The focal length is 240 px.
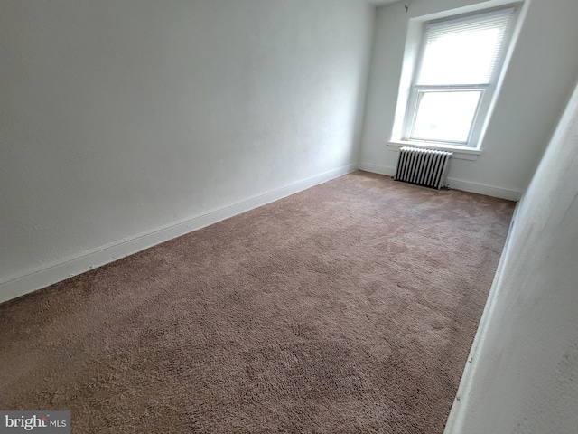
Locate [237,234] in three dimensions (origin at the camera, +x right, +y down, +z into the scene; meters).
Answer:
(-0.48, 0.16, 2.25)

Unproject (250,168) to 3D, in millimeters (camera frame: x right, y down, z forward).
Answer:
(-422, -532, 2654)

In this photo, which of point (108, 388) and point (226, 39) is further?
point (226, 39)

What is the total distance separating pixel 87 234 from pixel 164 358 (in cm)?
112

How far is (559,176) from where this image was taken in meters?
0.91

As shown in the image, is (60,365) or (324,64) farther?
(324,64)

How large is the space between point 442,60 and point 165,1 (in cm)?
372

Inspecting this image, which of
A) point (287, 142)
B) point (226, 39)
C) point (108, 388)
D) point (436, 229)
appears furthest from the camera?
point (287, 142)

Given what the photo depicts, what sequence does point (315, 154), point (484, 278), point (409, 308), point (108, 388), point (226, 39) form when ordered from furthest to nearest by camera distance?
point (315, 154) > point (226, 39) > point (484, 278) > point (409, 308) > point (108, 388)

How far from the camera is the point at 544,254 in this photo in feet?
2.05

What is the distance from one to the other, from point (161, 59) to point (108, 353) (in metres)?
1.89

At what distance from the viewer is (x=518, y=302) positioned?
0.69 meters

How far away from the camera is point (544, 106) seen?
2.80 meters

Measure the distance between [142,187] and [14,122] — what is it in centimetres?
72

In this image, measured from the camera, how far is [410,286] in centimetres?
164

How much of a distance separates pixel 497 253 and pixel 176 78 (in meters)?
2.95

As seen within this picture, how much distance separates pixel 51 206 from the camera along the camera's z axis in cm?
150

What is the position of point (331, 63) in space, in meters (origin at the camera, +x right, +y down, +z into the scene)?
(0.57, -2.03, 3.20)

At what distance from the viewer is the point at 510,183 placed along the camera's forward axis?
322 cm

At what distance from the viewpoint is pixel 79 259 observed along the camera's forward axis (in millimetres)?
1668

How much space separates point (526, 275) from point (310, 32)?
3081 mm

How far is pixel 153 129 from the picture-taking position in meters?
1.83
